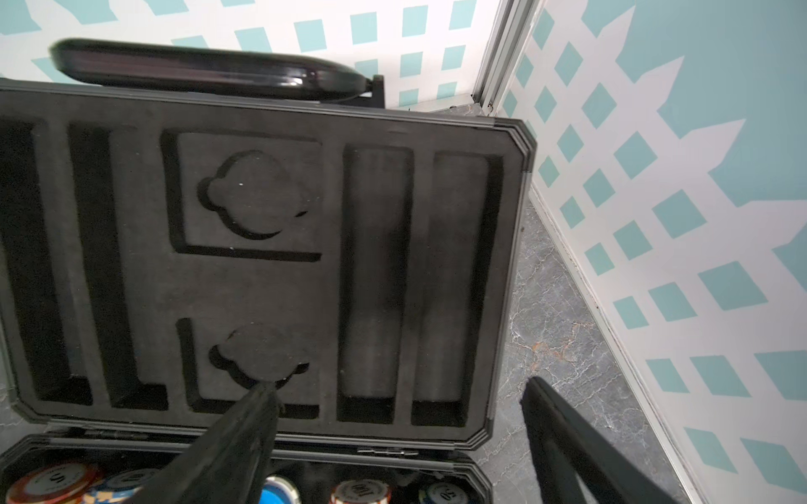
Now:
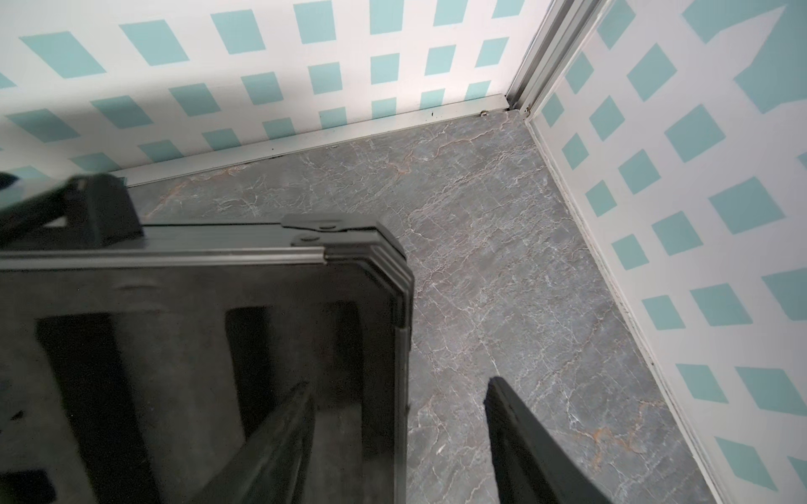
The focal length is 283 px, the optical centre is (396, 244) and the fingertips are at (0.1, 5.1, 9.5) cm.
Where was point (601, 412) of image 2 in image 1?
[539, 330]
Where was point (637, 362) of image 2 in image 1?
[572, 293]
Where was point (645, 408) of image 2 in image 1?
[577, 328]
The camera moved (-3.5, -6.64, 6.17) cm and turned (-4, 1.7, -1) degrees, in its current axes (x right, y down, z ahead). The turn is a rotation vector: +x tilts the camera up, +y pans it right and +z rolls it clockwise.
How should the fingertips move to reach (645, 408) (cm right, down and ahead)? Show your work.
In image 1: (577, 328)
Lens distortion: small
Corrected for the turn = (577, 328) rotated by (4, -1.7, 1) degrees = (561, 309)
Disparity in y = 309 − 408 = -99 px
Pixels from centre = 309 − 244 = 65 px
Depth = (focal length × move down − pixels from centre × move ahead) / disparity = (283 × (-6.64) − 65 × 6.17) / (-99) = (-1879.12 − 401.05) / (-99) = -2280.17 / (-99) = 23.0 cm
Right of the camera ≈ 20.3 cm
Down from the camera ≈ 12.5 cm
From the fingertips = (right, down, depth) − fingertips = (20.3, 12.5, 23.0) − (0.1, 5.1, 9.5) = (20.2, 7.4, 13.5) cm
Is that point where the fingertips would close? no
